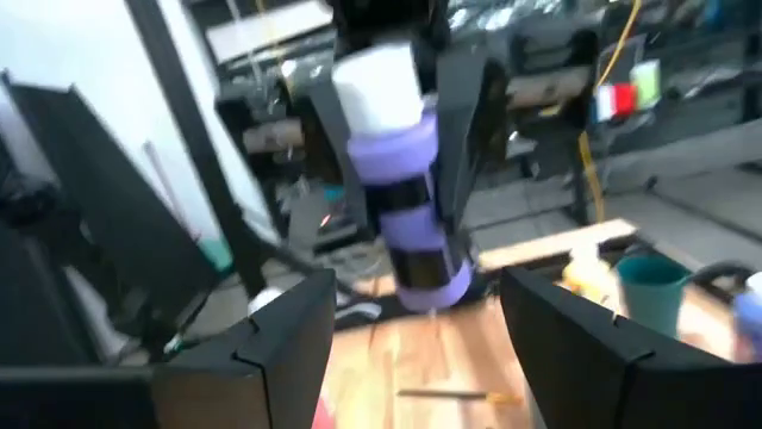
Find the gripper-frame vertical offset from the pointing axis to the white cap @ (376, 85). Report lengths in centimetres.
In the end effector's frame, the vertical correction needed to align with the white cap @ (376, 85) is 5.1 centimetres up.

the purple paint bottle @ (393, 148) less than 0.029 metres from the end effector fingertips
no

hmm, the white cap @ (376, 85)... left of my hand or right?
The side of the gripper that the white cap @ (376, 85) is on is the left.

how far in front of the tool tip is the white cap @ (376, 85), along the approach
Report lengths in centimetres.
The approach-axis offset between the TCP and the white cap @ (376, 85) is 2.9 centimetres.

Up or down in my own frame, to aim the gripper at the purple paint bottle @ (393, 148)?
For pointing at the purple paint bottle @ (393, 148), the required vertical shift in gripper coordinates is up.

